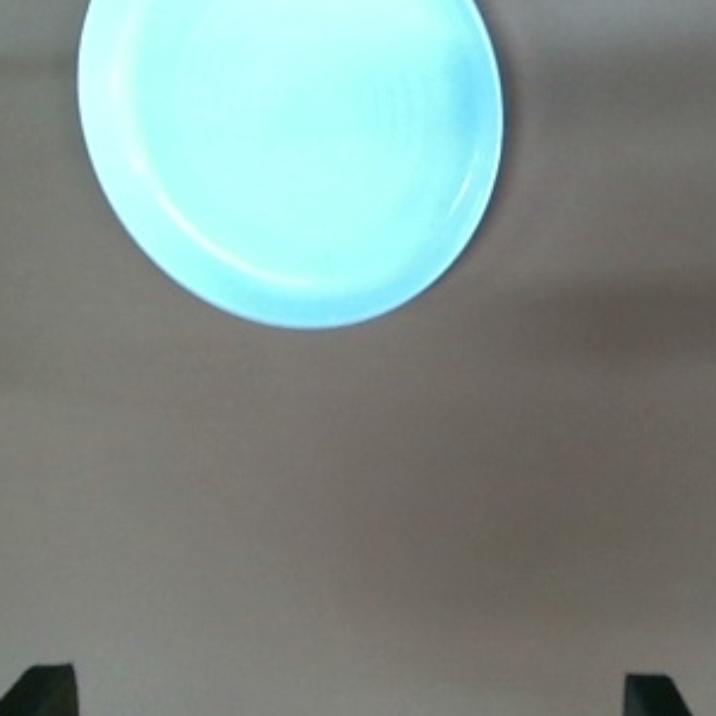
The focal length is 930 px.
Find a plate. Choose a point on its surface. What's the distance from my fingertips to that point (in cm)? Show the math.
Where the fingertips would meet: pixel (359, 695), depth ≈ 16.4 cm
Plate: pixel (295, 104), depth ≈ 39.5 cm
Ahead = object depth - fingertip depth = 39.5 - 16.4 = 23.1 cm
Right of the fingertips ≈ -4.2 cm
Down from the fingertips ≈ -16.8 cm
Total distance = √(ahead² + right² + down²) = √(23.1² + (-4.2)² + (-16.8)²) = 28.9 cm
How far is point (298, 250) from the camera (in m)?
0.423
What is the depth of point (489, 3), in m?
0.364
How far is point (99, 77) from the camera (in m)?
0.398
